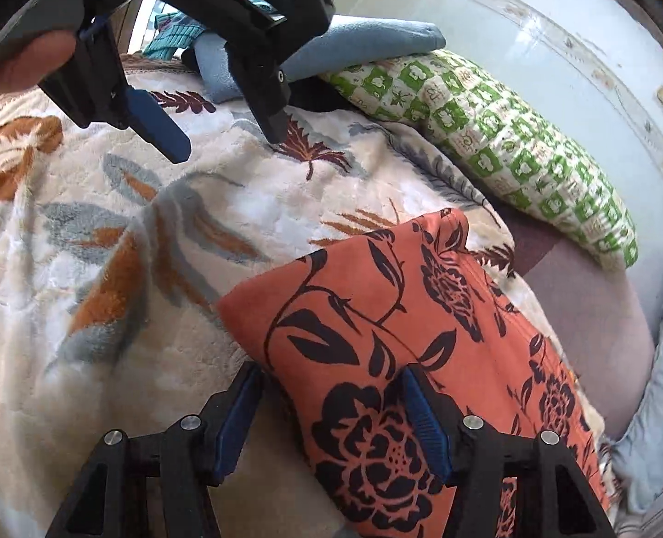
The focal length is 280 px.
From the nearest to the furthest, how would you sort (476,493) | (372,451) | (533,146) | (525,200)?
(476,493), (372,451), (533,146), (525,200)

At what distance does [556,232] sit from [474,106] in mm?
252

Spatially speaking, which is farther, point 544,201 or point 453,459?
point 544,201

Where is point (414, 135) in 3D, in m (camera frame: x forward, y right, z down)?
(0.369, 0.120, -0.197)

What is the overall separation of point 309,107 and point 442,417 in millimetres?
422

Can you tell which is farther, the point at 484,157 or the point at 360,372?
the point at 484,157

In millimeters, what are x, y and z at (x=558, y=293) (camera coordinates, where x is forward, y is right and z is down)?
(377, 396, 33)

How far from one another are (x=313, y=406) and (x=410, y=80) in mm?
402

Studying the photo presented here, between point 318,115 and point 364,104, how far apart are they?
7.8 centimetres

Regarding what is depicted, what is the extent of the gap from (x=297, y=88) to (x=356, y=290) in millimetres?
364

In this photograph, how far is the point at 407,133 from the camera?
37.1 cm

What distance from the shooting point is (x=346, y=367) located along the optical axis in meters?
0.108

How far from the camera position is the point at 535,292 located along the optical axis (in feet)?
1.317

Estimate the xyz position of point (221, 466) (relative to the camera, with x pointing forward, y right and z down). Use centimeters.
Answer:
(5.7, -2.9, 5.1)

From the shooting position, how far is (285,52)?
0.089m

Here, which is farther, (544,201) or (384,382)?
(544,201)

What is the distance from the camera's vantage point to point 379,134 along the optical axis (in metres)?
0.364

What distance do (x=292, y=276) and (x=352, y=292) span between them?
3.0 centimetres

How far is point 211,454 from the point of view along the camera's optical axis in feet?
0.193

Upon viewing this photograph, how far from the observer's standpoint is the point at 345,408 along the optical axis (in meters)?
0.101

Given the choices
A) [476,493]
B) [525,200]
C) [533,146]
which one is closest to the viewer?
[476,493]

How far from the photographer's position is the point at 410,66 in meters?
0.309

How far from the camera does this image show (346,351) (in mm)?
111
